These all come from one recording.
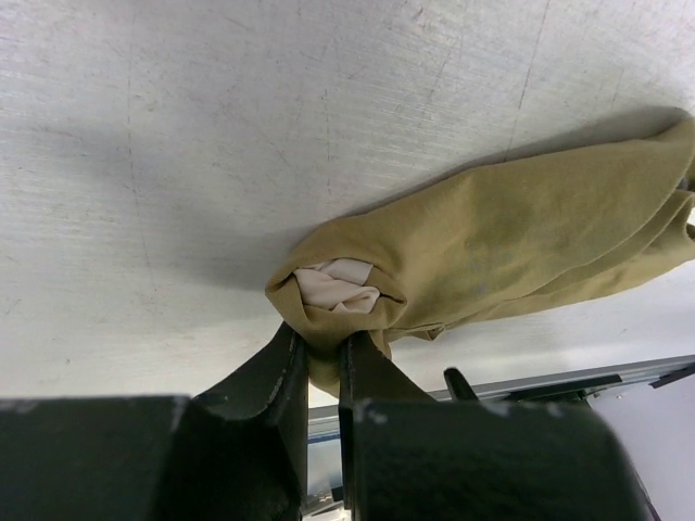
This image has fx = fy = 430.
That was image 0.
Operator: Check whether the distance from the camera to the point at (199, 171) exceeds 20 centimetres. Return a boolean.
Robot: False
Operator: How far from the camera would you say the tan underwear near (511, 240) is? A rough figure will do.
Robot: 13 centimetres.
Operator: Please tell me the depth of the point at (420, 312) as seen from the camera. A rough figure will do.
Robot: 16 centimetres.
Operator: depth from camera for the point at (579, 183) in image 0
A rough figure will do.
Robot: 12 centimetres.
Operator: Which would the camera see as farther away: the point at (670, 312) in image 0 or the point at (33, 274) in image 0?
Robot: The point at (670, 312) in image 0.
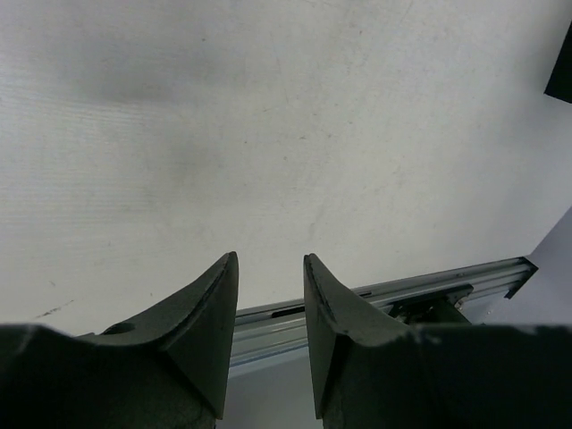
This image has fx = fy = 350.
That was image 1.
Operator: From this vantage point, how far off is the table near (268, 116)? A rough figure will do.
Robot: 24 centimetres.
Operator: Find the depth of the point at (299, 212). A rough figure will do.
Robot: 31 centimetres.
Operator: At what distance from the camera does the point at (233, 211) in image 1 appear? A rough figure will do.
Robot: 28 centimetres.
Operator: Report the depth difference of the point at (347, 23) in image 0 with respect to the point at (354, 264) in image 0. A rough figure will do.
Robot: -5 centimetres.
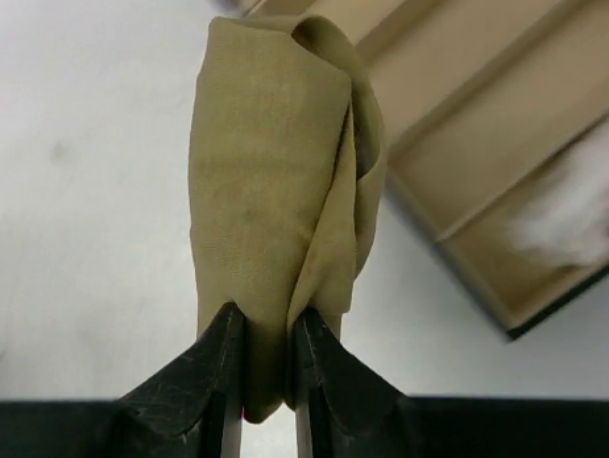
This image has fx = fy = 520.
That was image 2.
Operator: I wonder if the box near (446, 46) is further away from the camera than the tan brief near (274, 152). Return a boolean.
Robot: True
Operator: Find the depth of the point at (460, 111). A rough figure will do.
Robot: 31 centimetres.
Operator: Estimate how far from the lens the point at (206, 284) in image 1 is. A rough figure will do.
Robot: 11 centimetres.
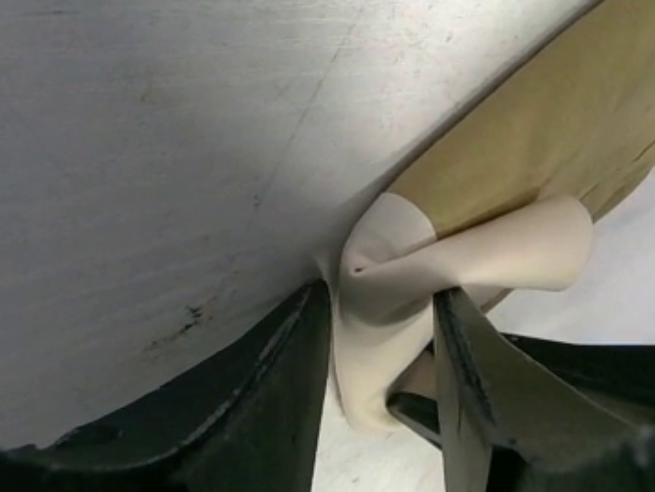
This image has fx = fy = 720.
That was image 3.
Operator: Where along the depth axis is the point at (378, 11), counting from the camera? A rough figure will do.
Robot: 11 centimetres.
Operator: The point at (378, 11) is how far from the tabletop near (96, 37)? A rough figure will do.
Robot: 5 centimetres.
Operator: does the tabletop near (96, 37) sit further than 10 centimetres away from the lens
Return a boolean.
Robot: False
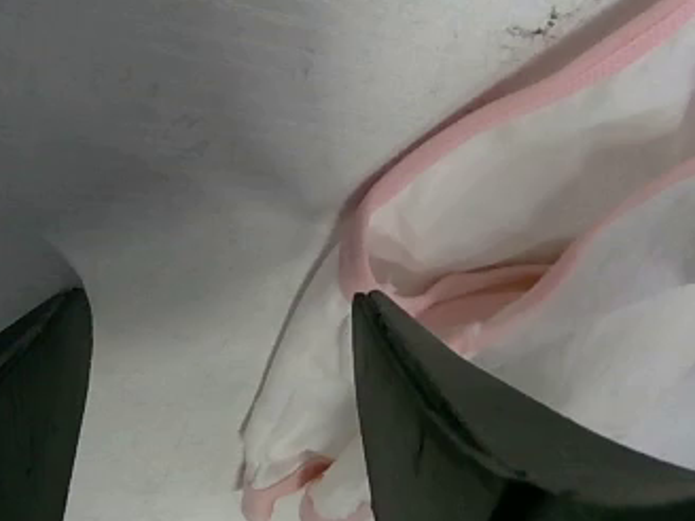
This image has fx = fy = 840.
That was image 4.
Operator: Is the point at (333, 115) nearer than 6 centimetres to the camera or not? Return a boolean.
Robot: False
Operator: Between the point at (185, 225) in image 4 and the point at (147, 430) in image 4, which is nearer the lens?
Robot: The point at (185, 225) in image 4.
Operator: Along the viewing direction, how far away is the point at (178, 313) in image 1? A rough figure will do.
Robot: 8 centimetres.
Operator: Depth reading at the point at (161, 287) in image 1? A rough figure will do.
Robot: 29 centimetres.
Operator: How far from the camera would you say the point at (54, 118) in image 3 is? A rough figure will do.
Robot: 9 centimetres.
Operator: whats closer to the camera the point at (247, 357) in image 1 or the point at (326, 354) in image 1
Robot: The point at (326, 354) in image 1.
